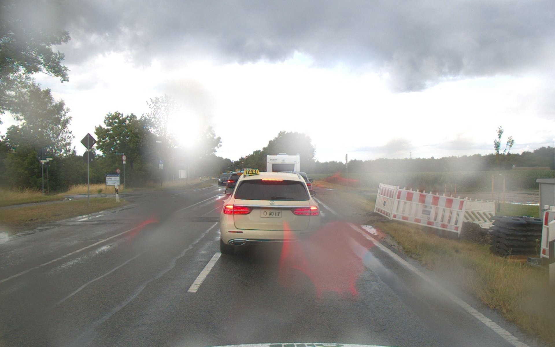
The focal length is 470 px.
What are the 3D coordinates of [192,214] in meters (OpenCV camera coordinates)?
(-3.22, 1.50, 16.69)

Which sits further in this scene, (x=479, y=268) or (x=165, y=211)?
(x=165, y=211)

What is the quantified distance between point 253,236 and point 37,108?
24.2 m

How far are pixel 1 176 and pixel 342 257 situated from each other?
65.5 m

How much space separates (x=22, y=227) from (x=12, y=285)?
869 cm

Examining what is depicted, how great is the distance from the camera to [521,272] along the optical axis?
6624 mm

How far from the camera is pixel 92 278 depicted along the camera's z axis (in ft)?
21.6

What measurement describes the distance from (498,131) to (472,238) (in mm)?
10255

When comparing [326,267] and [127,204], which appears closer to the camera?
[326,267]

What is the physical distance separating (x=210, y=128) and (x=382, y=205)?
65.7m

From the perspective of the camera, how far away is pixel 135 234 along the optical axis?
460 inches

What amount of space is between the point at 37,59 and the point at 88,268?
20973 millimetres

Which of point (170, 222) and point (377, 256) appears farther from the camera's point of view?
point (170, 222)

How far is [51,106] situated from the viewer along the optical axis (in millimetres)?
27339

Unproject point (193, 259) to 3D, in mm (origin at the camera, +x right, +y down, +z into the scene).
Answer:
(-1532, 1457, 8047)

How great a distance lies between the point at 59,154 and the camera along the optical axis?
6860 centimetres

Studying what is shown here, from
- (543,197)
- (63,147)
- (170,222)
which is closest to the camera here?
(170,222)

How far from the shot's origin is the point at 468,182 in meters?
47.2

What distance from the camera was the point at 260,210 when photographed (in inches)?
299

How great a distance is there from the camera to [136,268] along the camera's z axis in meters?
7.34

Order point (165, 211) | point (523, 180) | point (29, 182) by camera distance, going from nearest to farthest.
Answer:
point (165, 211) < point (523, 180) < point (29, 182)

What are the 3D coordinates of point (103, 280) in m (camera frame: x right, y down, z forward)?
(-2.51, 1.47, 6.59)

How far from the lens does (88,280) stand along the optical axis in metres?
6.56
